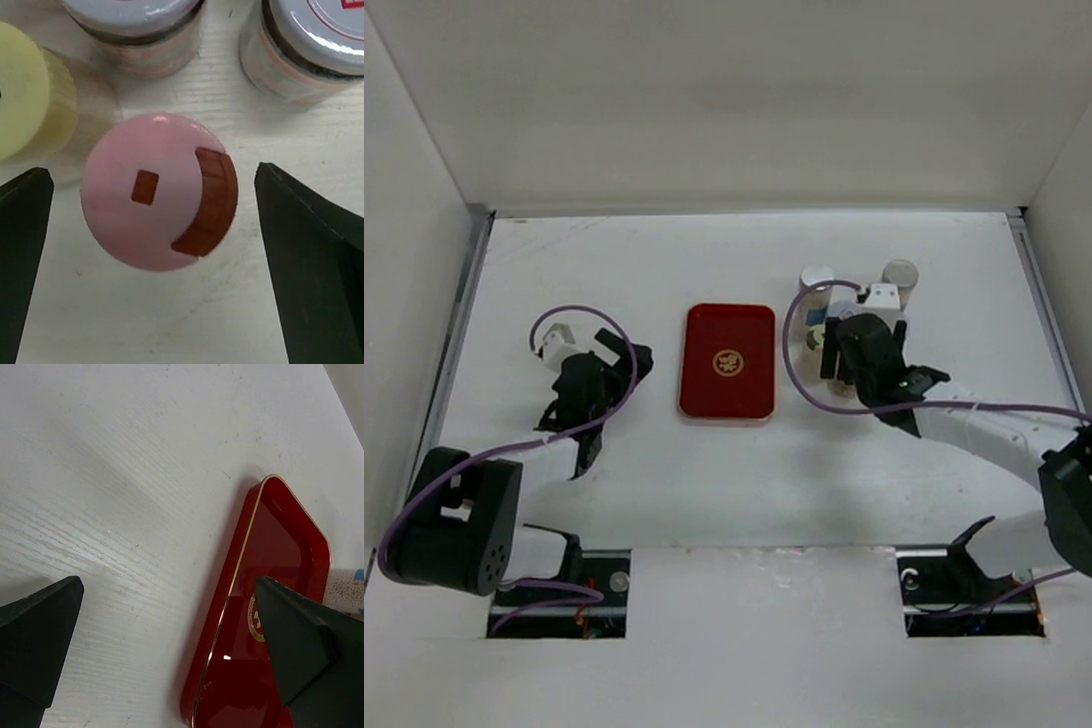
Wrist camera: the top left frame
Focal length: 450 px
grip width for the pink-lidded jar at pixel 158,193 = 4.6 cm
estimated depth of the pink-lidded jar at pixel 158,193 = 12.9 cm
